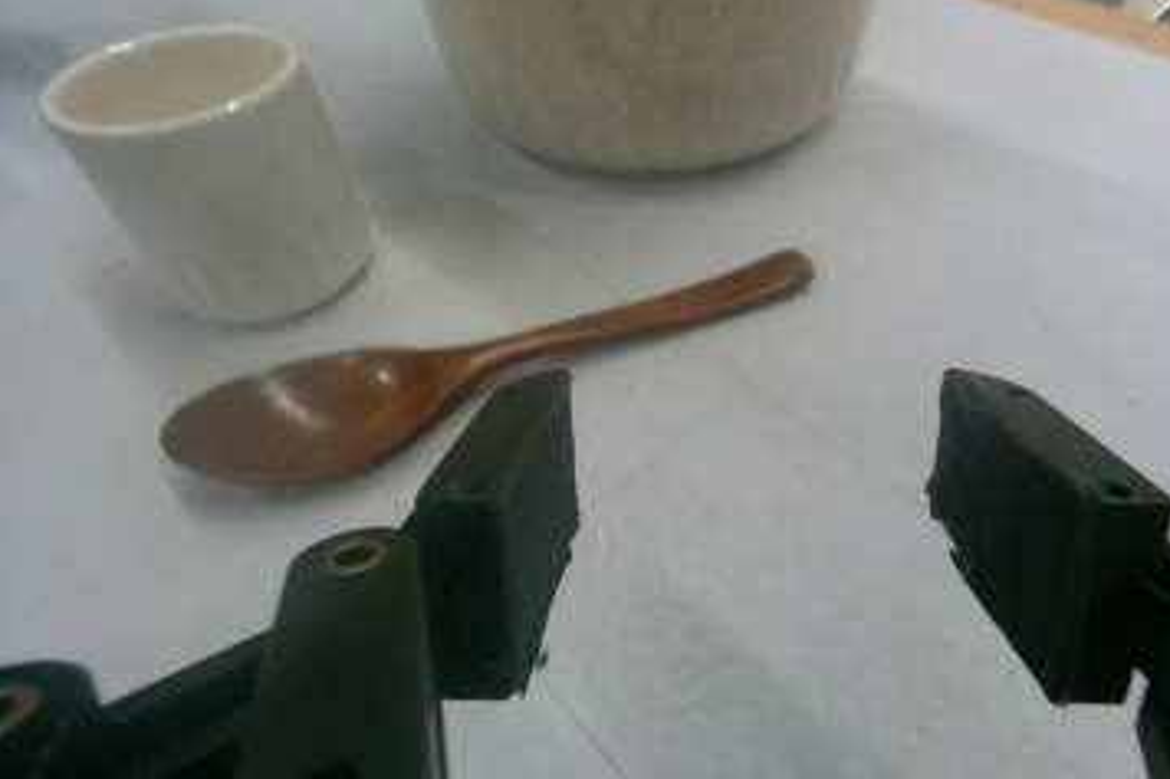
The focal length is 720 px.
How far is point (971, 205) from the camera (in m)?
0.262
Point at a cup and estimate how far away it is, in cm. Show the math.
Pixel: (225, 195)
Edges: (148, 38), (286, 314)
Span in the image = sqrt((286 - 148)^2 + (314 - 38)^2) = 309 px
True span: about 8.6 cm
Depth = focal length * true span / span in the image = 720 * 8.6 / 309 = 20.0 cm
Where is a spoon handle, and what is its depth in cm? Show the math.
Pixel: (773, 277)
Edges: (467, 370), (810, 266)
Span in the image = sqrt((810 - 467)^2 + (370 - 266)^2) = 358 px
True span: about 11.3 cm
Depth = focal length * true span / span in the image = 720 * 11.3 / 358 = 22.7 cm
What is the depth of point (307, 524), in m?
0.176
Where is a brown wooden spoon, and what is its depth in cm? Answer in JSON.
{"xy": [304, 422], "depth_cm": 18.9}
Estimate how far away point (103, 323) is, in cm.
22.6
